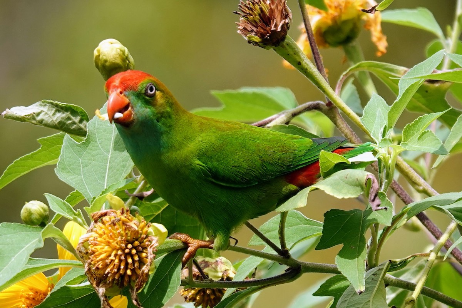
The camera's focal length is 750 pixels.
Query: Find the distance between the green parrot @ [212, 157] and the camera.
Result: About 0.346 m.
